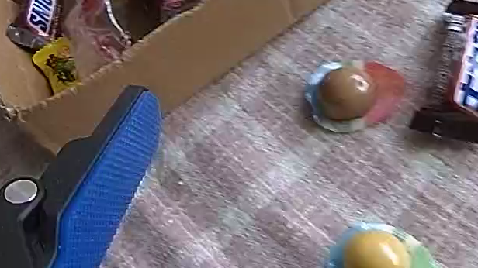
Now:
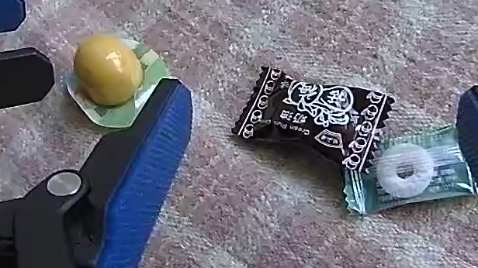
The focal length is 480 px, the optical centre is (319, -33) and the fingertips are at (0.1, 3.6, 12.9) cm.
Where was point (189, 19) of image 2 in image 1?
[444, 206]
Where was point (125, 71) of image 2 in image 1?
[399, 263]
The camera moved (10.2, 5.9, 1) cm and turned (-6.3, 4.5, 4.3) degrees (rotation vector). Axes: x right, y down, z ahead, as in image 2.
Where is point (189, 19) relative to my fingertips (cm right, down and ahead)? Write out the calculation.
Match in image 1: (444, 206)
Lens distortion: too large to triangulate
Depth by eye ≈ 19.5 cm
Right of the camera ≈ -5.5 cm
Down from the camera ≈ 2.2 cm
Offset = (right, down, depth) - fingertips = (-5.5, 2.2, 19.5) - (0.1, 3.6, 12.9) = (-5.6, -1.4, 6.6) cm
Is that point where the fingertips would close? no
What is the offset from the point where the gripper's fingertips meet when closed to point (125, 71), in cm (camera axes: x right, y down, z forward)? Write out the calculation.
Match in image 1: (399, 263)
Lens distortion: too large to triangulate
Depth by eye ≈ 16.7 cm
Right of the camera ≈ -7.3 cm
Down from the camera ≈ 3.9 cm
Offset = (right, down, depth) - fingertips = (-7.3, 3.9, 16.7) - (0.1, 3.6, 12.9) = (-7.4, 0.3, 3.8) cm
Is that point where the fingertips would close? no
